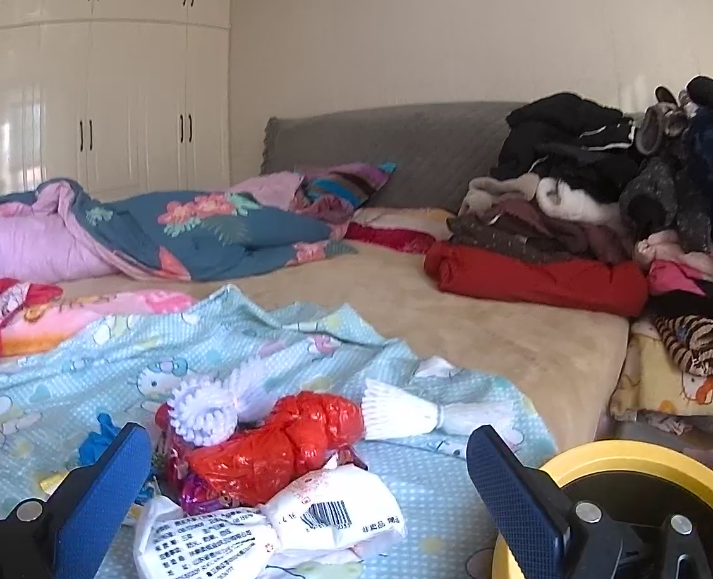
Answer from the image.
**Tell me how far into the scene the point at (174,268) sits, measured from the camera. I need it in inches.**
34.7 in from the camera.

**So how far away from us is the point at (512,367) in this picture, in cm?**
It's roughly 49.9 cm from the lens.

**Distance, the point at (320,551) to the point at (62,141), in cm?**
The distance is about 288.9 cm.

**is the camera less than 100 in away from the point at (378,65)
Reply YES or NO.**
YES

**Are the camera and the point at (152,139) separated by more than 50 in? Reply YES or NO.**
YES

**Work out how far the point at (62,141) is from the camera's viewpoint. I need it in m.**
Estimated at 1.949 m.

